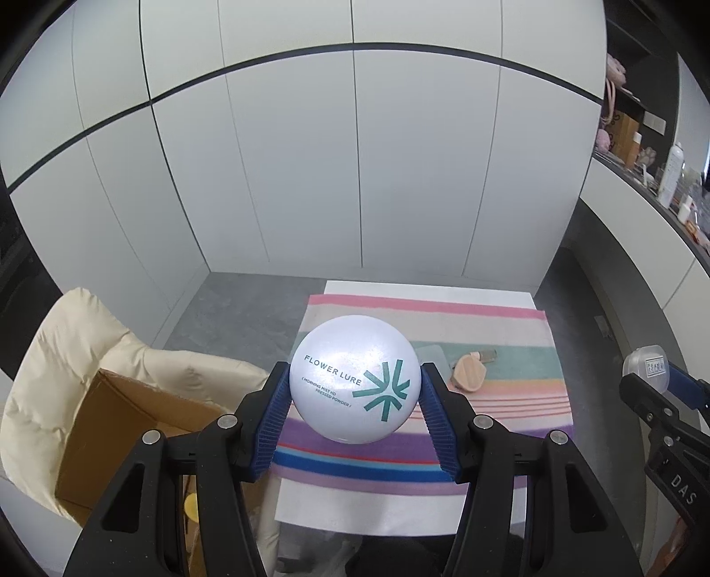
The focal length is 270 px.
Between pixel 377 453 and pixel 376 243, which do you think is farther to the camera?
pixel 376 243

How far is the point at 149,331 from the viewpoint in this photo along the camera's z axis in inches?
39.46

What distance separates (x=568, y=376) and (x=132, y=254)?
195.2 centimetres

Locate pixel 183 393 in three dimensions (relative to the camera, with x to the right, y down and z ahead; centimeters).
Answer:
(-35.9, 19.8, 47.5)

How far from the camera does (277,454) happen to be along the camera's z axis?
39.9cm

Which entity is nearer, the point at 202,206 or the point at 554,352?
the point at 554,352

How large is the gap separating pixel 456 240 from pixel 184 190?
1.281 m

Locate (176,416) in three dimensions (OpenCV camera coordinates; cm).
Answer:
(-30.3, 19.9, 36.6)

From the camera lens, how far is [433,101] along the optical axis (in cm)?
68.0

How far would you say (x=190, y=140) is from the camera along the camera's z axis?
86.6 centimetres

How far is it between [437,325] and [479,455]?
0.530m

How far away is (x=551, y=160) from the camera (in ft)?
2.317

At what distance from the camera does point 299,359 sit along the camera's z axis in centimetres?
11.8

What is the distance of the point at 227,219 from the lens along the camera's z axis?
46.17 inches

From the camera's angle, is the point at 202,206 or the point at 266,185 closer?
the point at 266,185

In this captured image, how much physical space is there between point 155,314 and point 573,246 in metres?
2.603

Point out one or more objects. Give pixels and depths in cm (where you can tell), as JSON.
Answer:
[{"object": "frosted squarish lid", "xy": [432, 355], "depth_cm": 49.7}, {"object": "round white compact", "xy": [355, 377], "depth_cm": 10.7}, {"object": "cardboard box", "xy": [111, 435]}, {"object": "shell-shaped peach compact", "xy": [467, 370], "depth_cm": 46.0}, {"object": "yellow disc", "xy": [191, 506], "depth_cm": 29.3}, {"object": "cream padded chair", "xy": [66, 355]}]

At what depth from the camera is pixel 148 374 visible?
46.3cm
